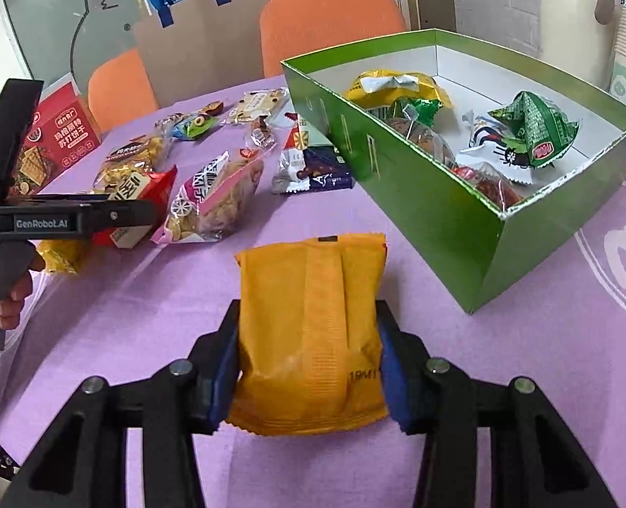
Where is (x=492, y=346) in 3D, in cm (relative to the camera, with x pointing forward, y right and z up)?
(12.5, 8.6, -4.6)

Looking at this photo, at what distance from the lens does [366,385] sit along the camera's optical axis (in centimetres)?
9.5

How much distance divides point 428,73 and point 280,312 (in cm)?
37.2

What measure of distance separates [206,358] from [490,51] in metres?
0.35

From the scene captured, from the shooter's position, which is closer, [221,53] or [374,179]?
[374,179]

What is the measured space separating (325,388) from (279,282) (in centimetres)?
4.1

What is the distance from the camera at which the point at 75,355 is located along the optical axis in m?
0.17

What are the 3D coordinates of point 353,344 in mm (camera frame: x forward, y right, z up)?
(96, 13, -29)

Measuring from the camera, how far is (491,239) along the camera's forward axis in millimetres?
98

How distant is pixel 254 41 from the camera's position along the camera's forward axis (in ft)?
2.22

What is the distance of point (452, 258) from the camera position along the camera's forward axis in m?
0.13

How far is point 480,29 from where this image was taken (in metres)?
0.61

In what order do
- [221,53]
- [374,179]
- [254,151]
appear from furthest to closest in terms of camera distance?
1. [221,53]
2. [254,151]
3. [374,179]

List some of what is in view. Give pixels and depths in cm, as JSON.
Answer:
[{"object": "orange pack", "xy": [310, 335], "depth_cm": 9.8}, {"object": "green box", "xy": [429, 211], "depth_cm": 13.4}, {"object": "matt purple cloth", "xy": [549, 387], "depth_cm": 10.2}]

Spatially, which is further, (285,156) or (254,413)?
(285,156)

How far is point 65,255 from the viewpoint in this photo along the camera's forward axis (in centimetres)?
20.5

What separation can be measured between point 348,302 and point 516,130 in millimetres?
171

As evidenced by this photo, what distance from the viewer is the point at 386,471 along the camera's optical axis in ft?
0.33
